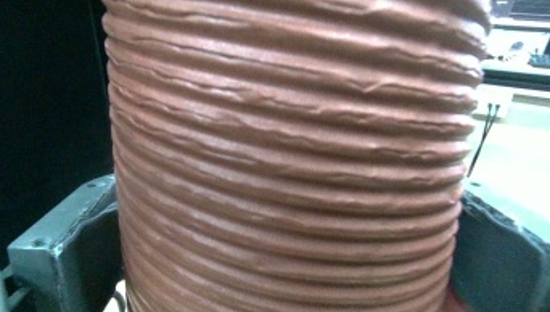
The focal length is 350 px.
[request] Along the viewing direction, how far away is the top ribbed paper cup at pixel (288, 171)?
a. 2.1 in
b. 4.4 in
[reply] a
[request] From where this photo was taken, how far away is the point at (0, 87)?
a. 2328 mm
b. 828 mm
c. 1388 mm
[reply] b
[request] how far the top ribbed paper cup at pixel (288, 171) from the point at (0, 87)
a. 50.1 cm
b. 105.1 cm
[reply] b
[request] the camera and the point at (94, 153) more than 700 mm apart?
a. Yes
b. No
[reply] a
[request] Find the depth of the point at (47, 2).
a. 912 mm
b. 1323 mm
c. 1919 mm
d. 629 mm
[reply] a
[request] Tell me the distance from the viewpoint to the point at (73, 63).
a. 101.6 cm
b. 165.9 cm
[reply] a
